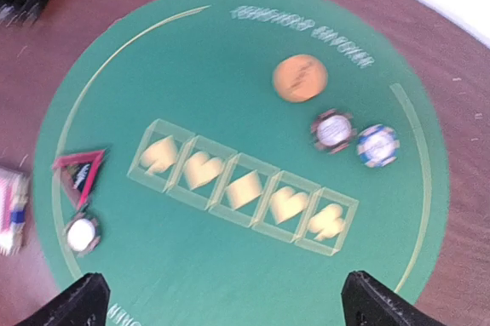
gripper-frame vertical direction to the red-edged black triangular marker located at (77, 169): down
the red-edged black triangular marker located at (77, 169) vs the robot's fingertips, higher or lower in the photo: higher
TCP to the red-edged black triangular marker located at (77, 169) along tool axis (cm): 18
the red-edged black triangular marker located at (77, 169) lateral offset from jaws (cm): 15 left
